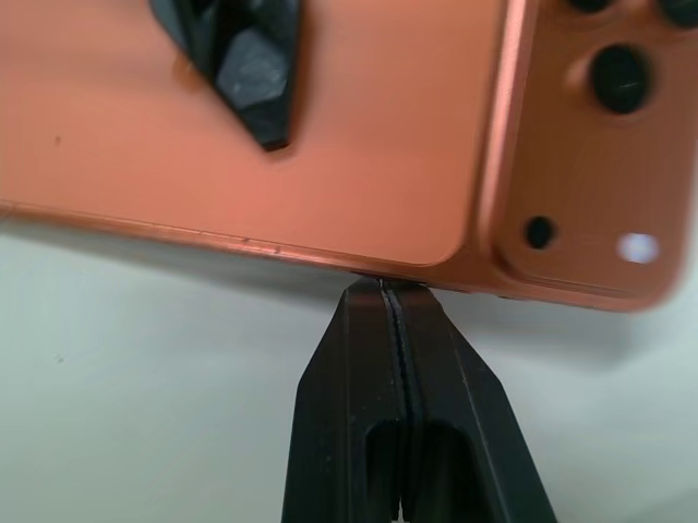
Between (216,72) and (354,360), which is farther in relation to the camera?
(216,72)

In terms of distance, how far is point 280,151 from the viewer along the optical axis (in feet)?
0.303

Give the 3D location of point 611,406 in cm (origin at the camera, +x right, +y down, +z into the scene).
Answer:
(6.2, 3.4, 9.8)

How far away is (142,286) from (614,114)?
0.368 feet

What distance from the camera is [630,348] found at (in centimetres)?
10.3

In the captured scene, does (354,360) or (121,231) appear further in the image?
(121,231)

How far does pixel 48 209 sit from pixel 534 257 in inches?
4.08

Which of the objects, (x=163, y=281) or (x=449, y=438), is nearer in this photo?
(x=449, y=438)

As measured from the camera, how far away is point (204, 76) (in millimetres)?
93

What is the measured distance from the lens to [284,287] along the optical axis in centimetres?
10.8

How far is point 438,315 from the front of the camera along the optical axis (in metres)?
0.074

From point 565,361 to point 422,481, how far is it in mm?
55

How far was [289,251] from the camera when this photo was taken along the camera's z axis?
0.284 ft

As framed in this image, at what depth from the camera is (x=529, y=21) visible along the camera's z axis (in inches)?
3.09

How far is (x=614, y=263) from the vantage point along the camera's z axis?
0.081m

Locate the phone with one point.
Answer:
[383,165]

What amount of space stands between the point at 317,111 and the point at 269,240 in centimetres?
3.0

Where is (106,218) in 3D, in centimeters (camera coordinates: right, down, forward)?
(-5.2, -0.9, 9.4)
